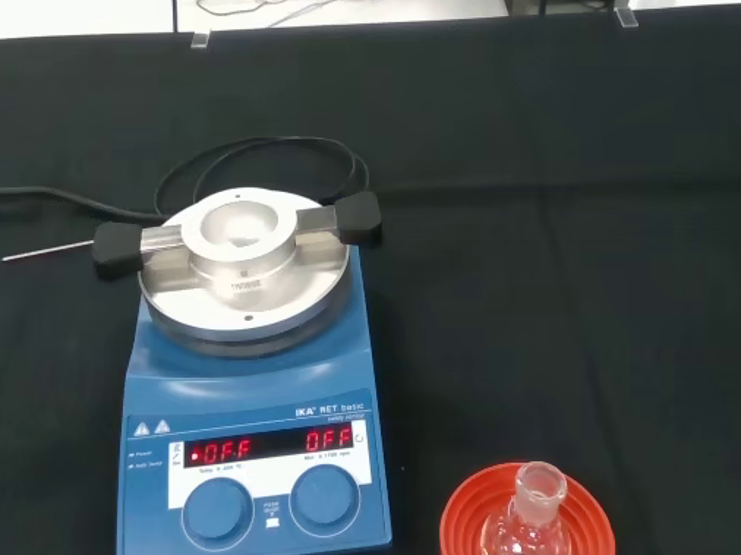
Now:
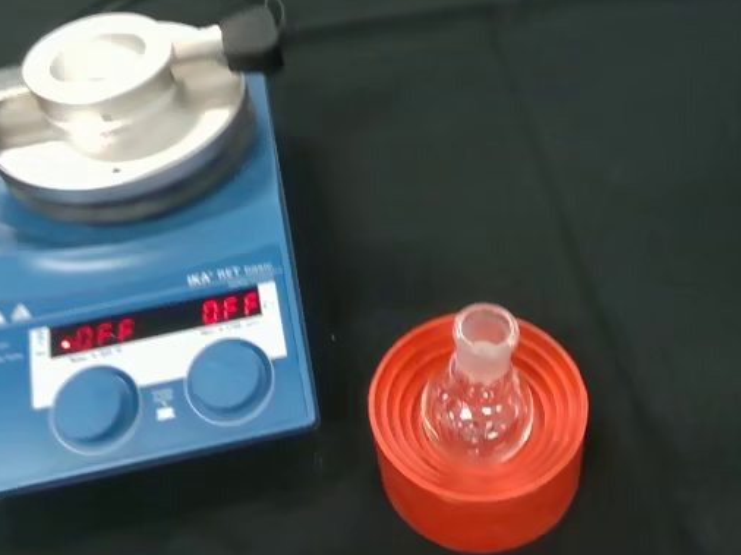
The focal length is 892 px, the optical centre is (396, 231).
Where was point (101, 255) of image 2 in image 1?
[227, 384]
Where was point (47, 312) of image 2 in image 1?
[183, 429]
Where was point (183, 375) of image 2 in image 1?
[288, 492]
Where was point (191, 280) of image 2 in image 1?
[298, 413]
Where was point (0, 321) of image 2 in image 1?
[146, 433]
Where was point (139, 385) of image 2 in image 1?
[253, 497]
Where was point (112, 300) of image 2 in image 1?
[234, 423]
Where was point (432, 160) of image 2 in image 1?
[489, 320]
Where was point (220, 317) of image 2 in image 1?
[320, 445]
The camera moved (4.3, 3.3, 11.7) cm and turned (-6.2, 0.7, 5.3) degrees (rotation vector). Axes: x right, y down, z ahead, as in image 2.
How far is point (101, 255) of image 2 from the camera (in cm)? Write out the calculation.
In image 1: (227, 384)
Lens distortion: small
Corrected for the turn = (227, 384) rotated by (6.2, -0.7, -5.3) degrees = (228, 302)
Shift in x = 228 − 101 = 127 px
Pixels from centre = 228 − 396 = -168 px
Depth = (focal length × move right − pixels from centre × move ahead) ÷ shift = (892 × 4.3 − (-168) × 11.7) ÷ 127 = (3835.6 − (-1965.6)) ÷ 127 = 5801.2 ÷ 127 = 45.7 cm
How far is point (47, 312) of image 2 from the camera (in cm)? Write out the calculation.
In image 1: (183, 429)
Lens distortion: small
Corrected for the turn = (183, 429) rotated by (6.2, -0.7, -5.3) degrees = (190, 349)
Shift in x = 190 − 47 = 143 px
Pixels from centre = 190 − 396 = -206 px
Depth = (focal length × move right − pixels from centre × move ahead) ÷ shift = (892 × 4.3 − (-206) × 11.7) ÷ 143 = (3835.6 − (-2410.2)) ÷ 143 = 6245.8 ÷ 143 = 43.7 cm
